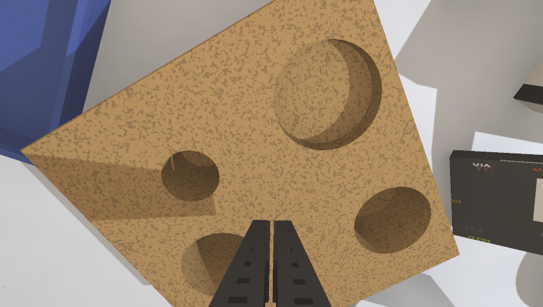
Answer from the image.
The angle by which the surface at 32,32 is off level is 0°.
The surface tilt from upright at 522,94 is 0°.
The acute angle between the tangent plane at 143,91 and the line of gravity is 90°.
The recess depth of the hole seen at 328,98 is 8 mm.
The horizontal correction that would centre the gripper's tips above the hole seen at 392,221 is 55 mm.
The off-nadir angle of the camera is 22°.
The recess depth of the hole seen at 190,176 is 33 mm.
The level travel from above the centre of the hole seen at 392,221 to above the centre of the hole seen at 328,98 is 62 mm.
